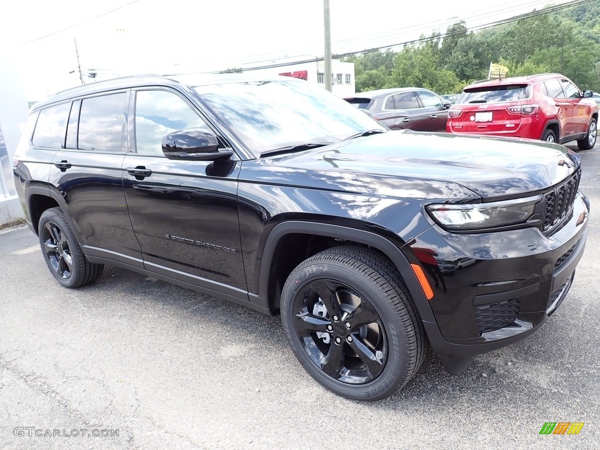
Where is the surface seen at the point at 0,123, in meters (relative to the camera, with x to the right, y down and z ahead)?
(-4.82, -1.64, 7.37)

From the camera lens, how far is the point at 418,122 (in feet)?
32.9

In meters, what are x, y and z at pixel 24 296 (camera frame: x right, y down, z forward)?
(-2.62, 0.68, 4.35)

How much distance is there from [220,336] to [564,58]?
187 ft

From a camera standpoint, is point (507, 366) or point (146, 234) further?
point (146, 234)

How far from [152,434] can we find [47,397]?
0.85 meters

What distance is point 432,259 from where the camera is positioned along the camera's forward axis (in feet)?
6.63

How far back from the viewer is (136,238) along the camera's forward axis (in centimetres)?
344

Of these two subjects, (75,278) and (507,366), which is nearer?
(507,366)

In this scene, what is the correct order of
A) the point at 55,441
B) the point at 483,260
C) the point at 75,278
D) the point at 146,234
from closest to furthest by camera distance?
the point at 483,260 → the point at 55,441 → the point at 146,234 → the point at 75,278

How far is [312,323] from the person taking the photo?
2.53 metres

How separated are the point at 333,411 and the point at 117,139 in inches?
99.0

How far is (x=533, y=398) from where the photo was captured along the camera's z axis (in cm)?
238

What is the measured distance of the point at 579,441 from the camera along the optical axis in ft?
6.80

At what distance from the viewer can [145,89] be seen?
333 centimetres

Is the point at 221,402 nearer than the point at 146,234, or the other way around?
the point at 221,402

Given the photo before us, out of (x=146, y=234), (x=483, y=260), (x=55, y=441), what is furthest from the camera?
(x=146, y=234)

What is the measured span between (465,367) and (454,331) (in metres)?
0.35

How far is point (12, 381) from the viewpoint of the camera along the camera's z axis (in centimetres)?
294

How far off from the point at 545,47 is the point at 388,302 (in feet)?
239

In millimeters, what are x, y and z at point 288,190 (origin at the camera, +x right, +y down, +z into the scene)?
(-61, -183, 2445)

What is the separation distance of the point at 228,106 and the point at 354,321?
159 centimetres

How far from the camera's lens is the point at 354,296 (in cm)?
237
